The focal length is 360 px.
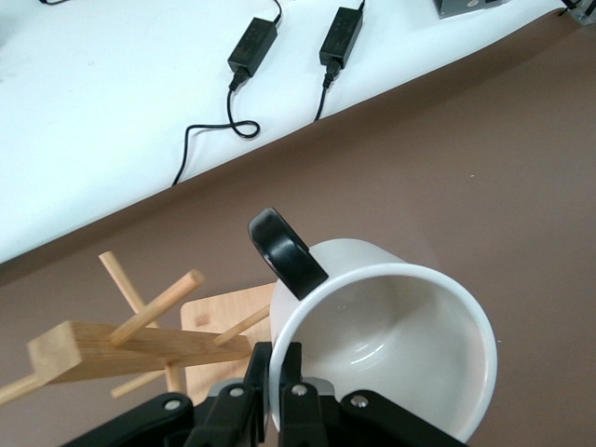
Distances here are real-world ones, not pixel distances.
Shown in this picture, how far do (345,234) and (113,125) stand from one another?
0.489m

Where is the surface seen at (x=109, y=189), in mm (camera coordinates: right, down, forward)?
(-339, -67, 634)

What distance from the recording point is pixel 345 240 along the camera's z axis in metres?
0.208

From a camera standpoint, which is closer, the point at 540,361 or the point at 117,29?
the point at 540,361

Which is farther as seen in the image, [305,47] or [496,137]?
[305,47]

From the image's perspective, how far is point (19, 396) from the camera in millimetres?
201

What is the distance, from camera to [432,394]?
178mm

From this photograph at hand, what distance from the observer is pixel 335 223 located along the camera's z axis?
1.791ft

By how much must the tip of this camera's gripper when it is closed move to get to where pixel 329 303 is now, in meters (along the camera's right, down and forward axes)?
(0.028, -0.016, 0.057)

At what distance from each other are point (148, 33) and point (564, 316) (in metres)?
0.878

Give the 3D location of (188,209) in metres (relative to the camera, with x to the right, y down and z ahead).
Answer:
(-0.185, -0.030, 0.593)

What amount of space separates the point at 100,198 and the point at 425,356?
0.618 meters

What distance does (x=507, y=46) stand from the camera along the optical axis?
0.596m

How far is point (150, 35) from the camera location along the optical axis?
0.735 metres

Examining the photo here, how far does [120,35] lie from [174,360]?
2.407 feet

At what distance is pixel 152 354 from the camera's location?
26.0 centimetres

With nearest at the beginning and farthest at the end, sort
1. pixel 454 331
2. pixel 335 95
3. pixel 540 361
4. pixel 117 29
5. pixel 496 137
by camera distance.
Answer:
pixel 454 331, pixel 540 361, pixel 496 137, pixel 335 95, pixel 117 29

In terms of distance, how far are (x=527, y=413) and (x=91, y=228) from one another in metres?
0.693

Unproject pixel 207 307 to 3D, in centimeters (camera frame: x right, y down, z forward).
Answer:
(-13.7, 11.7, 52.7)

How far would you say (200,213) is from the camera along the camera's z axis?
0.586m

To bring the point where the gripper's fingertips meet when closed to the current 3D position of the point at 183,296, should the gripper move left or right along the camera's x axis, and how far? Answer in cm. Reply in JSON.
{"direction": "left", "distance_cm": 5.5}

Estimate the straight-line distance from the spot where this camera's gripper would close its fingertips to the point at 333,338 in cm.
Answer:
6.9

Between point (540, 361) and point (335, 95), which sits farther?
point (335, 95)

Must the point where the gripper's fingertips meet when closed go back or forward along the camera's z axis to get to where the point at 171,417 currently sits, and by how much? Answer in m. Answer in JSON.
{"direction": "back", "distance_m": 0.060}

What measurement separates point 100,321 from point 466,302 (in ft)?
1.867

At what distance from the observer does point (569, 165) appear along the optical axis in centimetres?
51.9

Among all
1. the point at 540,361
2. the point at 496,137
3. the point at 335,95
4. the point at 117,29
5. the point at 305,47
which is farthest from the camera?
the point at 117,29
